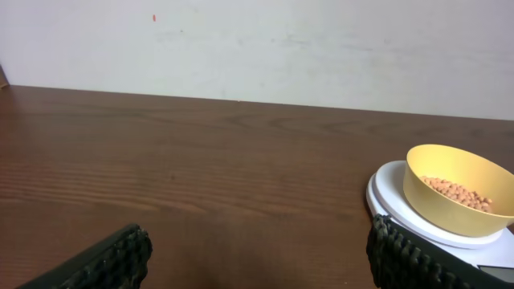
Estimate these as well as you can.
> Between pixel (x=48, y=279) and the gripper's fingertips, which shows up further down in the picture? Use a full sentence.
In the picture, pixel (x=48, y=279) appears further down.
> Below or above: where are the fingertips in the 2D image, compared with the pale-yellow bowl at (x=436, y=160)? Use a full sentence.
The fingertips appear below the pale-yellow bowl at (x=436, y=160) in the 2D image.
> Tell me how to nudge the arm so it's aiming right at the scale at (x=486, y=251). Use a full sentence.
To aim the arm at the scale, jog it 23.7 cm to the right and 14.5 cm down.
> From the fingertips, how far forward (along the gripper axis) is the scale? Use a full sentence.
Measured along the approach axis, the fingertips are short of the scale by 12.2 cm.
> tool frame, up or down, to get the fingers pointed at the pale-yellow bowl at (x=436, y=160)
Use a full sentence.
In the gripper's own frame, the vertical direction toward the pale-yellow bowl at (x=436, y=160) is down.
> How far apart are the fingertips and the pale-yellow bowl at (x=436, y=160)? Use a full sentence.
The distance from the fingertips to the pale-yellow bowl is 32.9 cm.
